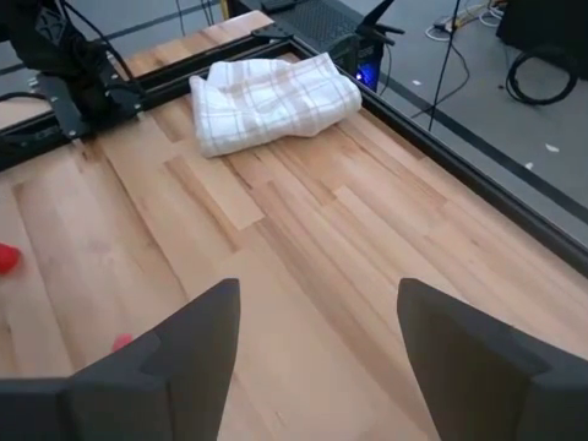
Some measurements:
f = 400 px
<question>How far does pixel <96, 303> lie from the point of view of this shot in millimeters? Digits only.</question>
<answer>453</answer>
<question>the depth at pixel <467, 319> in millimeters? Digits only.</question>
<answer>80</answer>
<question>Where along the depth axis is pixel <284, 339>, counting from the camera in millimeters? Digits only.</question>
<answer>424</answer>
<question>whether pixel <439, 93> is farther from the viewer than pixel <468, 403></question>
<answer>yes</answer>
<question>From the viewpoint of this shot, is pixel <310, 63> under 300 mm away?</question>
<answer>no</answer>
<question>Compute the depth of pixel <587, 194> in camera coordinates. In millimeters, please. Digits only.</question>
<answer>1623</answer>
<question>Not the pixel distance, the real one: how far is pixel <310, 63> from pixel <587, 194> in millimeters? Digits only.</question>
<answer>1530</answer>
